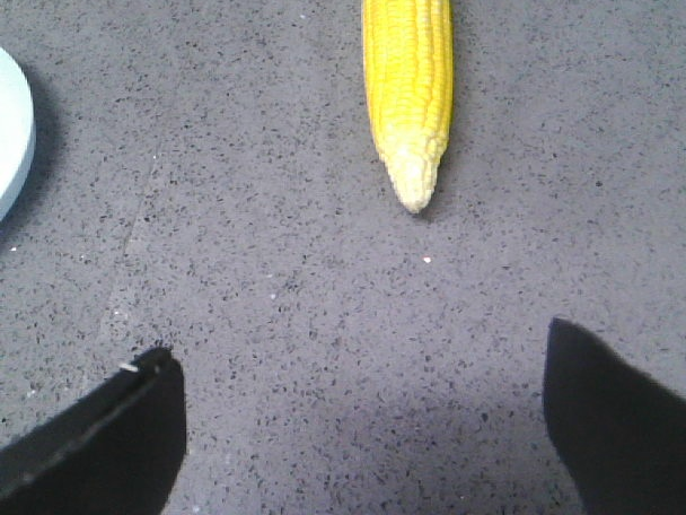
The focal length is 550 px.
The end effector points straight at the plate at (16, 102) after shifting 18.8 centimeters to the left and 3.0 centimeters up.
Measured from the fingertips in the gripper frame, the corn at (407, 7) lies 2.2 centimeters to the right, 7.8 centimeters up and 21.8 centimeters forward.
For the fingertips to be even with the plate, the arm must advance 20.8 centimeters.
